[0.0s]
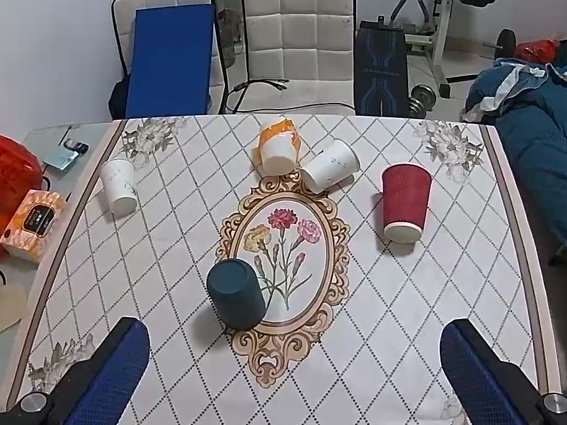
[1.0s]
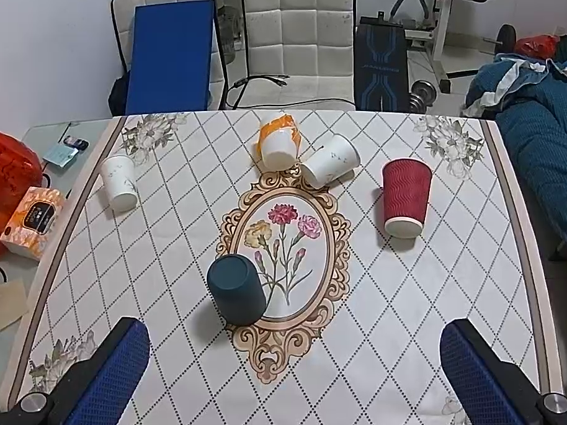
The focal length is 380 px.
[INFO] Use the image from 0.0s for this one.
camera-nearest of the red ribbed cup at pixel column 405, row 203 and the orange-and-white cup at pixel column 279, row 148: red ribbed cup
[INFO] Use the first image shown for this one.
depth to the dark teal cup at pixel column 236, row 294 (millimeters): 456
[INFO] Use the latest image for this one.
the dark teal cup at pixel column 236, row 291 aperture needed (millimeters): 66
